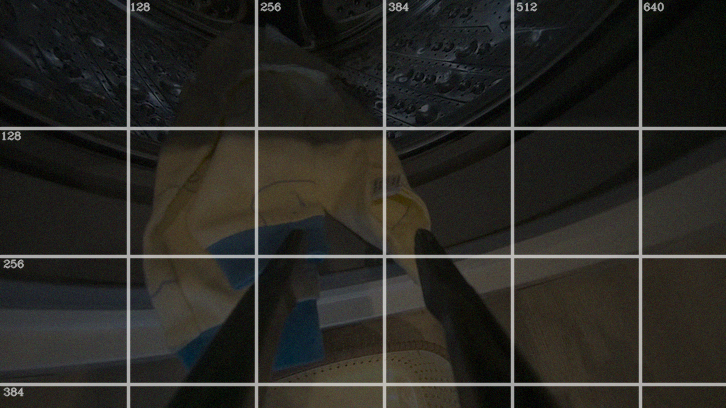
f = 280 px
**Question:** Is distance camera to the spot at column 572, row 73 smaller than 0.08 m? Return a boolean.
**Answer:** false

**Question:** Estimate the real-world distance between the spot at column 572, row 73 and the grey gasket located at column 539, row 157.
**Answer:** ~0.040 m

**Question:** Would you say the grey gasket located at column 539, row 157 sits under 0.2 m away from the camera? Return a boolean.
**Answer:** true

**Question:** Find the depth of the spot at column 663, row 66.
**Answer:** ~0.093 m

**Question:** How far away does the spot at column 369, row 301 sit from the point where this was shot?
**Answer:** ~0.248 m

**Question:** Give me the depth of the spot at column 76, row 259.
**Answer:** ~0.122 m

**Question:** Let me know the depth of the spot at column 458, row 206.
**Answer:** ~0.160 m

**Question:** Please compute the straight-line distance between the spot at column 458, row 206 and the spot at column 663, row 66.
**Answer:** ~0.101 m

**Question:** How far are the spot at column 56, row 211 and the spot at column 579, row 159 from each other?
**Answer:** ~0.246 m

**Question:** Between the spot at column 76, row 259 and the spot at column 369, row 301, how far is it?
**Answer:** ~0.199 m

